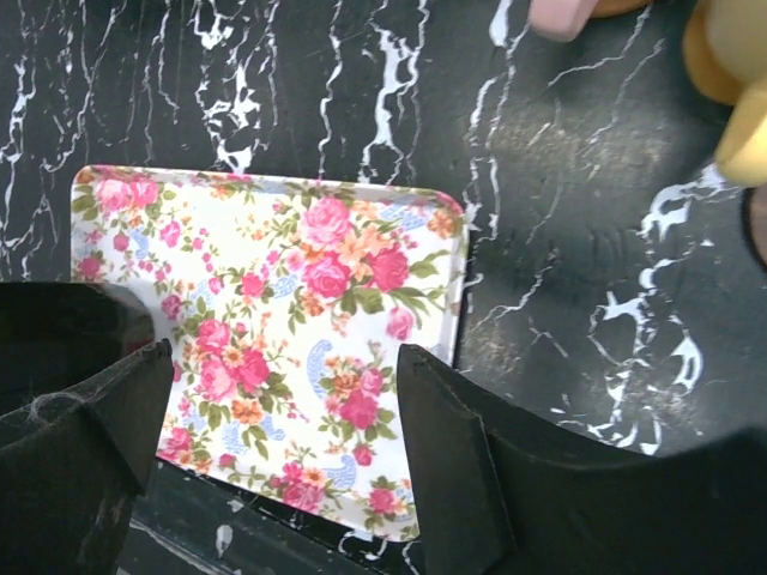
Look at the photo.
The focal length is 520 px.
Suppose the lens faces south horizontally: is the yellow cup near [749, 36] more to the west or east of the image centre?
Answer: west
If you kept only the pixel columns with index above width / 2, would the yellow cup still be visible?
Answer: yes
